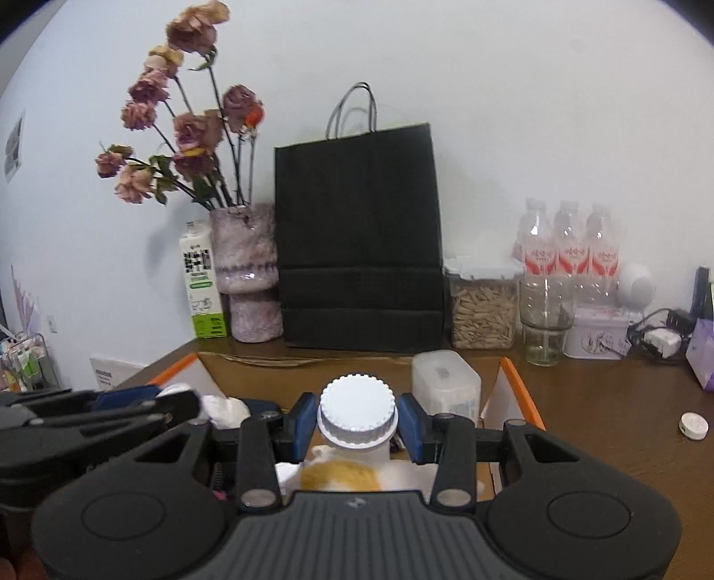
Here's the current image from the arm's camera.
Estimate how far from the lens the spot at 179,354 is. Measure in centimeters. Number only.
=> 55.4
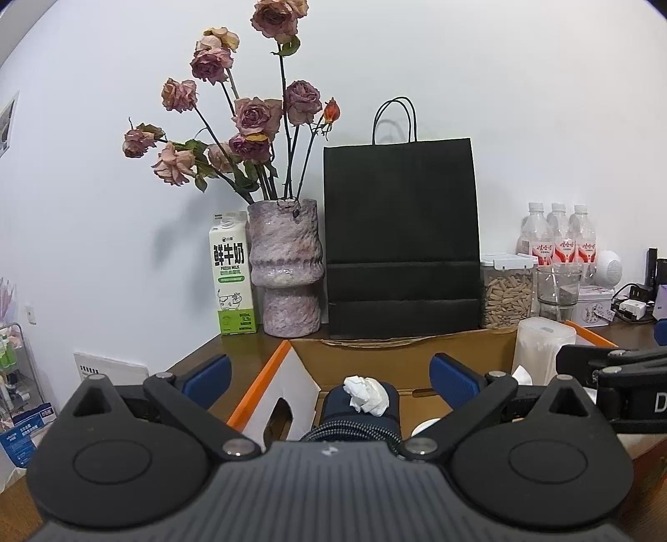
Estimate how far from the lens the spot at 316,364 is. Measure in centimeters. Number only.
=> 33.4
